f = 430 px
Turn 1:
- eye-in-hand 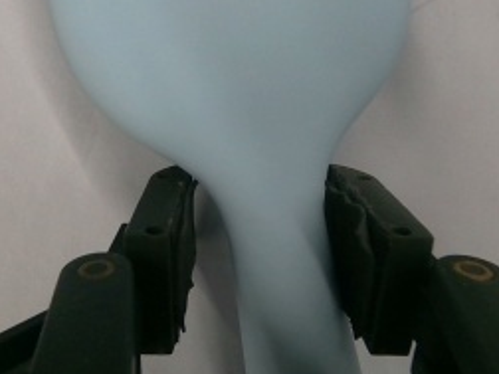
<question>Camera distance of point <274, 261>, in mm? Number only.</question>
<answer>80</answer>
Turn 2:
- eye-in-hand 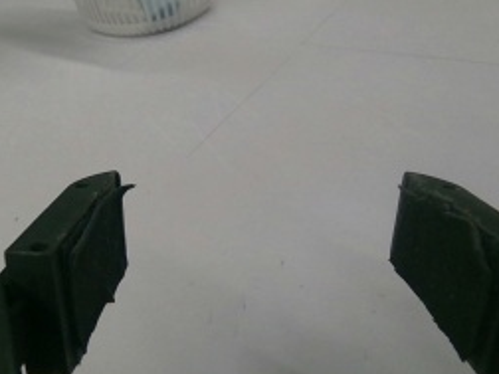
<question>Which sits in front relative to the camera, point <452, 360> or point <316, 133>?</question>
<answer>point <452, 360></answer>
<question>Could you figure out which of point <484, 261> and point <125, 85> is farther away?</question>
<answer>point <125, 85></answer>
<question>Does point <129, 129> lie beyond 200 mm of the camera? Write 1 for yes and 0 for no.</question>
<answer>1</answer>
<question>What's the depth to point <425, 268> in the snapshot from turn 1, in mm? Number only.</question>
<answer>71</answer>
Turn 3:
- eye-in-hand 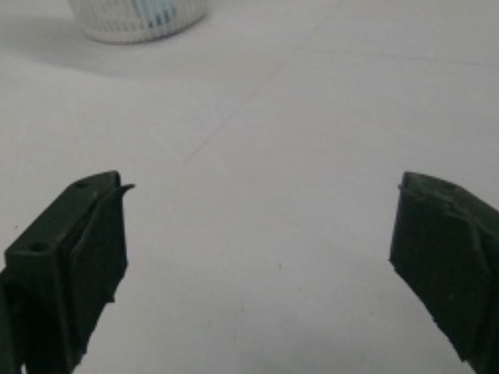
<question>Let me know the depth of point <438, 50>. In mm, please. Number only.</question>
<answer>269</answer>
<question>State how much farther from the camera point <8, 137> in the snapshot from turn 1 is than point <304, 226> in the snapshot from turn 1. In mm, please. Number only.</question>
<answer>27</answer>
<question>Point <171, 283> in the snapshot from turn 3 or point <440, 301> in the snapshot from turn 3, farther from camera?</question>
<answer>point <171, 283> in the snapshot from turn 3</answer>
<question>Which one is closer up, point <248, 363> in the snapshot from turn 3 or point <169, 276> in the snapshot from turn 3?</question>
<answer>point <248, 363> in the snapshot from turn 3</answer>
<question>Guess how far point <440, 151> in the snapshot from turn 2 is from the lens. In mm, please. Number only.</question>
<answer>201</answer>
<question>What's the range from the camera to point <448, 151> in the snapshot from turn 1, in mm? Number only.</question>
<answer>118</answer>
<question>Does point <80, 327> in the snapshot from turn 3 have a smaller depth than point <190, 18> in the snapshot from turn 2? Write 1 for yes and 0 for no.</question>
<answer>1</answer>
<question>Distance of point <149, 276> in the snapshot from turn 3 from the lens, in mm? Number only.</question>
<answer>170</answer>
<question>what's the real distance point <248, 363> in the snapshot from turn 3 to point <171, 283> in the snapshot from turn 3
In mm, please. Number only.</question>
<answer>45</answer>
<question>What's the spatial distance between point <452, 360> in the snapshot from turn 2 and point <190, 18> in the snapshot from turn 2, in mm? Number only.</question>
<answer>318</answer>
